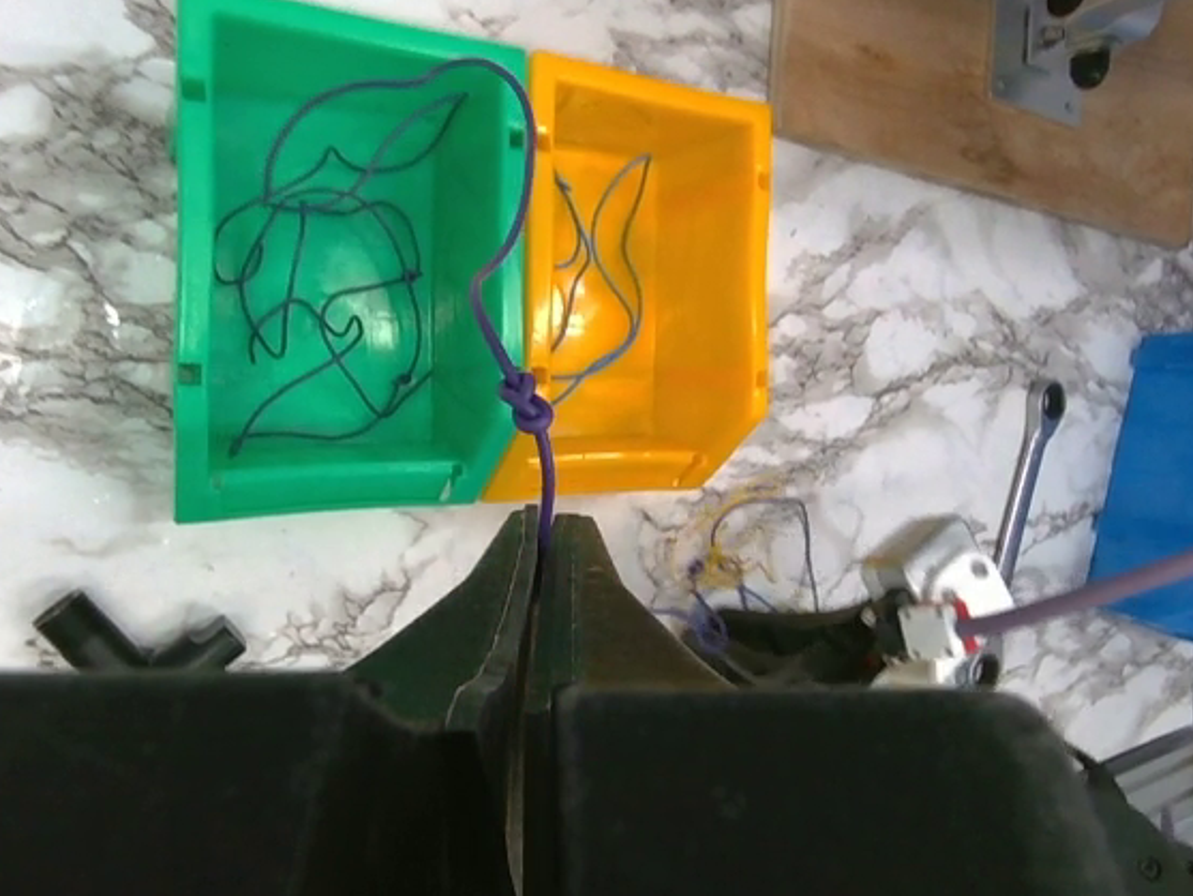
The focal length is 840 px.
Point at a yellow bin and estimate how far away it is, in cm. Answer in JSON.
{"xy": [650, 215], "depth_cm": 43.3}
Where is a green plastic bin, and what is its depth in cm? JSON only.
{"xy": [335, 365], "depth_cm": 36.1}
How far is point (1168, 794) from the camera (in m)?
0.73
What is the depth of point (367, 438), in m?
0.37
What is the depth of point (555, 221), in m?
0.41
